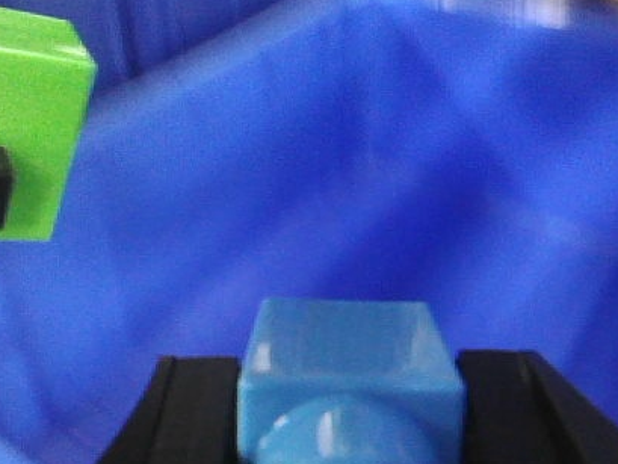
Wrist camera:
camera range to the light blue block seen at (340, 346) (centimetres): 11
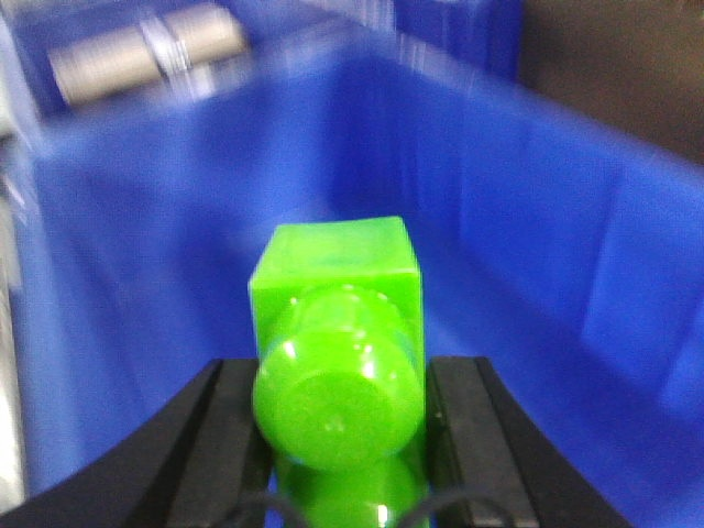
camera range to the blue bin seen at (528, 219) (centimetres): 40
